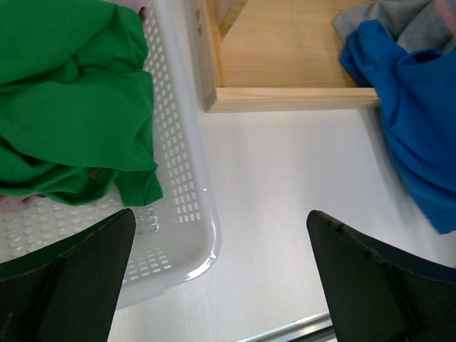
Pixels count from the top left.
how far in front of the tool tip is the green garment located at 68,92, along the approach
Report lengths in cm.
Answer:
Approx. 13.5 centimetres.
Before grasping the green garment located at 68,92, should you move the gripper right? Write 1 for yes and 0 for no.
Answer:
0
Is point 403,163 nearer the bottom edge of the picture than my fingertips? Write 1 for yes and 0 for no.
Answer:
0.
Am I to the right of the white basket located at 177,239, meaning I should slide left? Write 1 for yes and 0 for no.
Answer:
1
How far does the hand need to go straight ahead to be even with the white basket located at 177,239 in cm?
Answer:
Approx. 7.9 centimetres.
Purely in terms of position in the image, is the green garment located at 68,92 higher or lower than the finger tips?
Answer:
Higher.
